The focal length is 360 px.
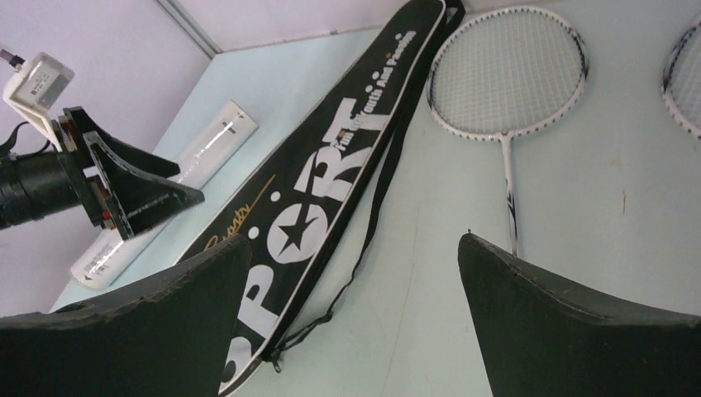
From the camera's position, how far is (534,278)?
9.3 centimetres

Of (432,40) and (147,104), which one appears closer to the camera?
(432,40)

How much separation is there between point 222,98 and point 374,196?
0.48m

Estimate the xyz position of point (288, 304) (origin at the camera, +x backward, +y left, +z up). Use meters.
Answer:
(-0.424, 0.078, -0.126)

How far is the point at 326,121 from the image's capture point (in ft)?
1.87

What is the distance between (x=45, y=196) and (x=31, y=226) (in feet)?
1.62

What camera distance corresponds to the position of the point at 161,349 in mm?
83

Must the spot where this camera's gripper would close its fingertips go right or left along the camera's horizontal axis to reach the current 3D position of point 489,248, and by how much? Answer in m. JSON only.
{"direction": "right", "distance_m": 0.046}

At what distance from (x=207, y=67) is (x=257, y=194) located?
503 millimetres

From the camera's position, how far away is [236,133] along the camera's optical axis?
617mm

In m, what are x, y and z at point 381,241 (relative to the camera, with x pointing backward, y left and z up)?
(-0.433, -0.034, -0.052)

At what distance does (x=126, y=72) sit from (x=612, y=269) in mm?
924

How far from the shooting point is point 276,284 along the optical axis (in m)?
0.45

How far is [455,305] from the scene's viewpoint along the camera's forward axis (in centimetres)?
36.1

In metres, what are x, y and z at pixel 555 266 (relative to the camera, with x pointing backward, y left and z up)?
(-0.338, -0.194, -0.065)

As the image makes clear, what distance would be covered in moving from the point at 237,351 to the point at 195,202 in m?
0.19

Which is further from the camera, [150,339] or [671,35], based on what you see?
[671,35]

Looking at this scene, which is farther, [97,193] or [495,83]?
[495,83]

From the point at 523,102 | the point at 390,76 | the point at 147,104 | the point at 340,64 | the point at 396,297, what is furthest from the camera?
the point at 147,104

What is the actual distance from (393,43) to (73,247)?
75.0 cm

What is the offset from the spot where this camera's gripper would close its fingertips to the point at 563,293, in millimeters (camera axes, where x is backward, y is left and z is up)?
(67, -50, -4)

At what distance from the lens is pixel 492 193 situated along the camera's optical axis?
0.40 m

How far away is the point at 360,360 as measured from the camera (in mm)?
375

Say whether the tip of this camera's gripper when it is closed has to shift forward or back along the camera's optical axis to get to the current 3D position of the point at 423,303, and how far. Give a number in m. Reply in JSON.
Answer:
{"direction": "forward", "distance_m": 0.226}

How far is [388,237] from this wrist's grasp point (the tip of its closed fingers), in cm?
28.7

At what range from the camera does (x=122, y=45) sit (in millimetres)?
757

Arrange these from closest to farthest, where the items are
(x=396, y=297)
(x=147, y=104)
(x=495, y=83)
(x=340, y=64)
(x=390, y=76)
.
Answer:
1. (x=396, y=297)
2. (x=495, y=83)
3. (x=390, y=76)
4. (x=340, y=64)
5. (x=147, y=104)
